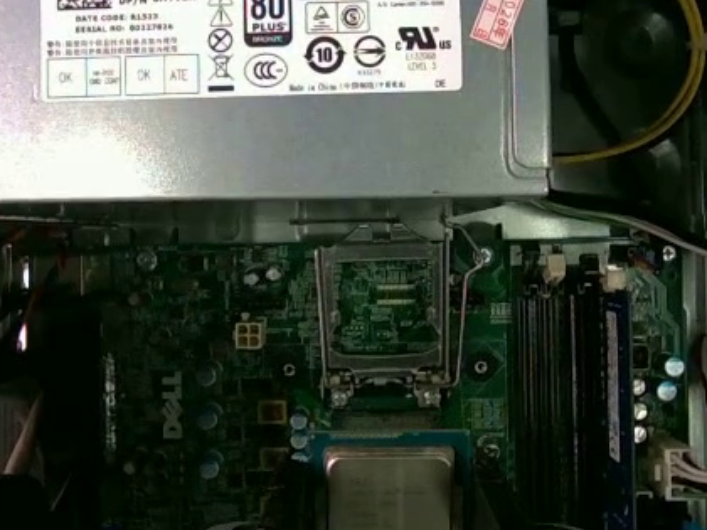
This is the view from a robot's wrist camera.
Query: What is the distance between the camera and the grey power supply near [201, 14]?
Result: Approx. 4.7 in.
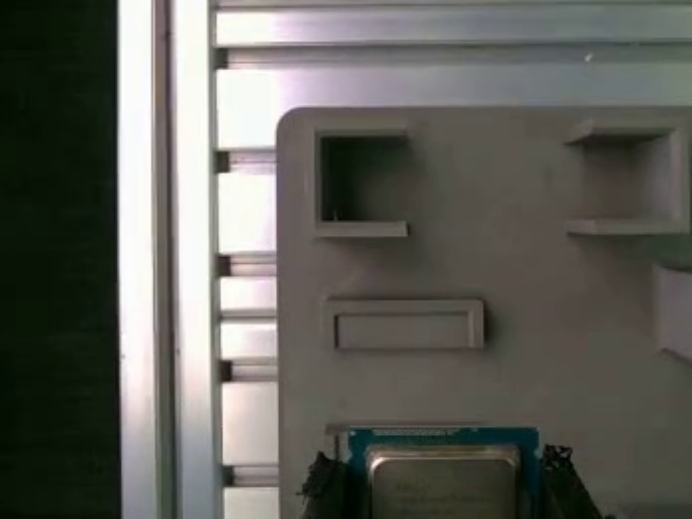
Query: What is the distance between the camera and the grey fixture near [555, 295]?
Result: Approx. 11.6 in.
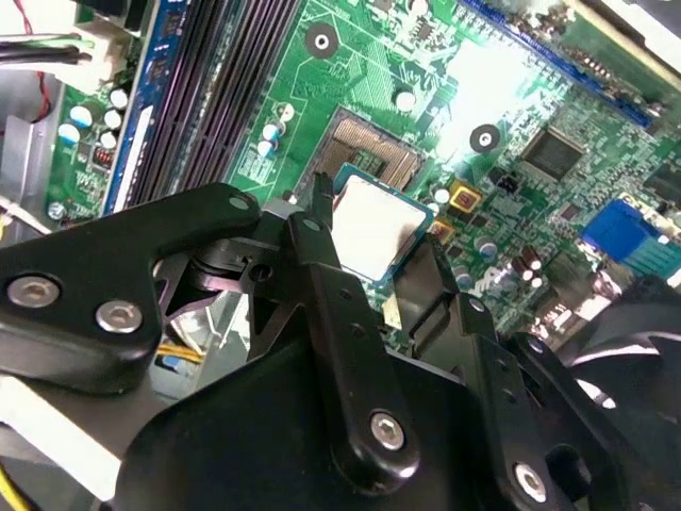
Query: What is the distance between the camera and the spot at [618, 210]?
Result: Approx. 7.2 in.
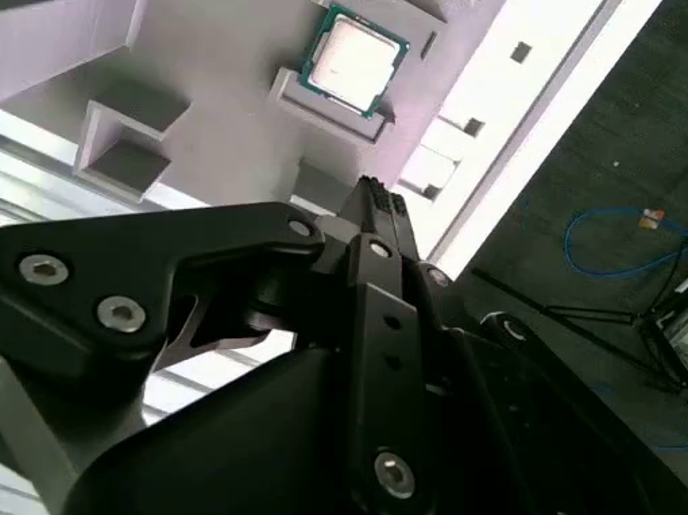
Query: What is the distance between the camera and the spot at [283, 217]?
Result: Approx. 4.6 in.
